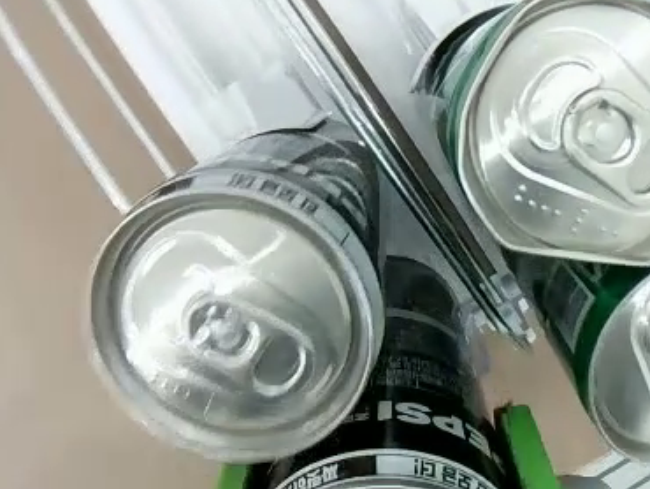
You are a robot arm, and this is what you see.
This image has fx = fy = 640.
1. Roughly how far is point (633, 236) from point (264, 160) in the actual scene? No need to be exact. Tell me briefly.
Straight line: 72 mm.
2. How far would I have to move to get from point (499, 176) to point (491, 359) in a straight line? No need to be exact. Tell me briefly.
About 183 mm apart.
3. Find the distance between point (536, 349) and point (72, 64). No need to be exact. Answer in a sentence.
I get 234 mm.
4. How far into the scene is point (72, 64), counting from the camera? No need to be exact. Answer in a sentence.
It's 246 mm away.
